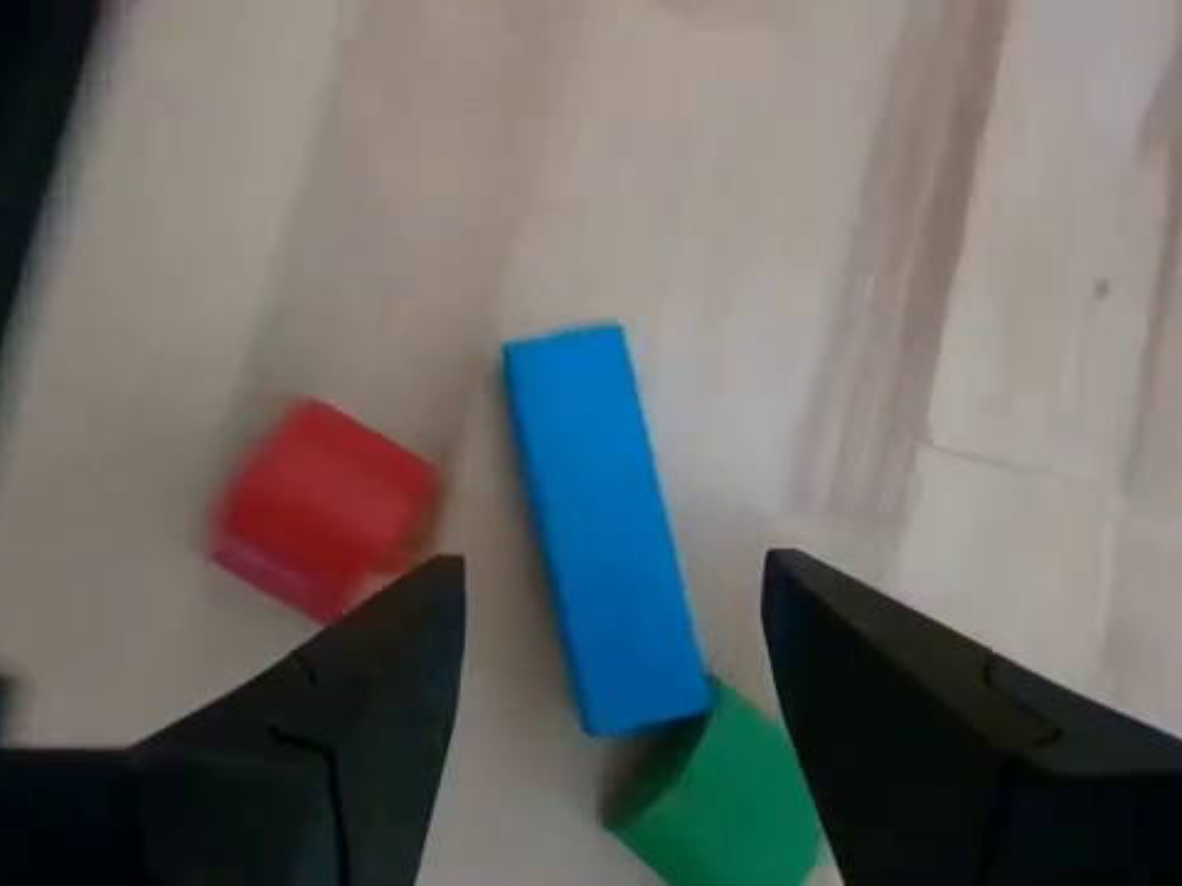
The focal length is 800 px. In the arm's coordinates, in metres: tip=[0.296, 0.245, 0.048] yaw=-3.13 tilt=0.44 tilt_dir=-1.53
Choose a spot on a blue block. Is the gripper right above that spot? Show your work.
Blue block: at (634, 663)
Where the gripper would land: (603, 566)
Gap right in the picture ≈ 0.005 m
Gap up in the picture ≈ -0.018 m
Picture right, in the arm's axes = (cos(yaw), sin(yaw)) = (cos(-3.13), sin(-3.13)) = (-1.000, -0.012)
Picture up, in the arm's axes = (-sin(yaw), cos(yaw)) = (0.012, -1.000)
Move = gap right · picture right + gap up · picture up = 0.005 · (-1.000, -0.012) + (-0.018) · (0.012, -1.000) = (-0.005, 0.018) m
Target = tip + move = (0.296, 0.245) + (-0.005, 0.018) = (0.291, 0.263) m
Distance to move = √((-0.005)² + 0.018²) = 0.019 m
Lined up (within 0.02 m)? 0.019 < 0.02, so yes
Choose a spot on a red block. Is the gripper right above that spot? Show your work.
Red block: at (328, 500)
Where the gripper would land: (603, 566)
Gap right in the picture ≈ -0.048 m
Gap up in the picture ≈ 0.012 m
Picture right, in the arm's axes = (cos(yaw), sin(yaw)) = (cos(-3.13), sin(-3.13)) = (-1.000, -0.012)
Picture up, in the arm's axes = (-sin(yaw), cos(yaw)) = (0.012, -1.000)
Move = gap right · picture right + gap up · picture up = -0.048 · (-1.000, -0.012) + 0.012 · (0.012, -1.000) = (0.048, -0.011) m
Target = tip + move = (0.296, 0.245) + (0.048, -0.011) = (0.344, 0.234) m
Distance to move = √(0.048² + (-0.011)²) = 0.049 m
Lined up (within 0.02 m)? 0.049 ≥ 0.02, so no
